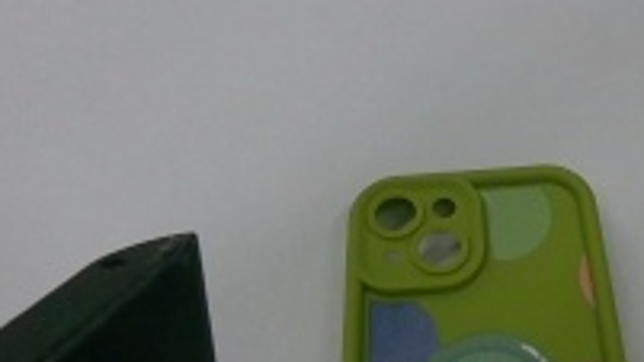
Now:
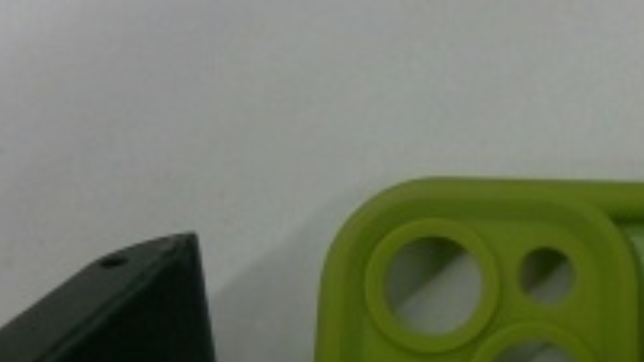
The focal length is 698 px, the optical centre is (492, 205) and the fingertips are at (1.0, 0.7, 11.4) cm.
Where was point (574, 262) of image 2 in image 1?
[455, 202]
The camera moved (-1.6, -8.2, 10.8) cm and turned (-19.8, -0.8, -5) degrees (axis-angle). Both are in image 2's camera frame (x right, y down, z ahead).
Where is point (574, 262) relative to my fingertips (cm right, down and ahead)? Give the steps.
In image 1: (455, 202)
Lens distortion: small
Without the rotation = (455, 202) rotated by (19.8, 0.8, 5) degrees = (474, -52)
Shift in y = -52 - 262 = -314 px
Pixels from centre = -52 - 205 = -257 px
Depth = (focal length * move down - pixels from centre * move ahead) / shift = (698 * (-8.2) - (-257) * 10.8) / (-314) = (-5723.6 - (-2775.6)) / (-314) = -2948 / (-314) = 9.4 cm
Right of the camera = (x - centre x) * depth / focal length = (574 - 492) * 9.4 / 698 = 1.1 cm
Down from the camera = (y - centre y) * depth / focal length = (262 - 205) * 9.4 / 698 = 0.8 cm
From the fingertips = (right, down, depth) - fingertips = (1.1, 0.8, 9.4) - (1.0, 0.7, 11.4) = (0.1, 0.1, -2.0) cm
Between the fingers? yes
